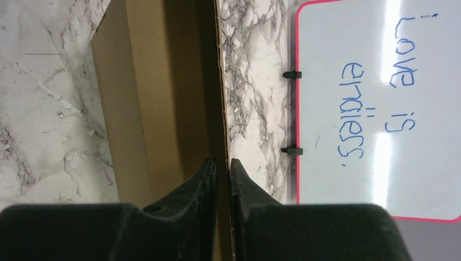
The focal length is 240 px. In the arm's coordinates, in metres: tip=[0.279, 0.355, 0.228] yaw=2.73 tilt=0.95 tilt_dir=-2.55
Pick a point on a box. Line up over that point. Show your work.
Box: at (156, 40)
Spot straight below the gripper: (134, 132)
Offset right in the image ≈ -0.033 m (measured in the arm's xy plane; from this camera angle, the point appears right of the landing spot)
Offset up in the image ≈ 0.074 m
Image right, in the arm's axes = (cos(yaw), sin(yaw)) = (cos(2.73), sin(2.73)) = (-0.916, 0.400)
Image up, in the arm's axes = (-sin(yaw), cos(yaw)) = (-0.400, -0.916)
Move = offset right * image right + offset up * image up = -0.033 * (-0.916, 0.400) + 0.074 * (-0.400, -0.916) = (0.001, -0.081) m
Goal = tip + move = (0.279, 0.355) + (0.001, -0.081) = (0.280, 0.274) m
Distance to move = sqrt(0.001^2 + (-0.081)^2) = 0.081 m
Lined up before the move (within 0.02 m)? 0.081 >= 0.02, so no
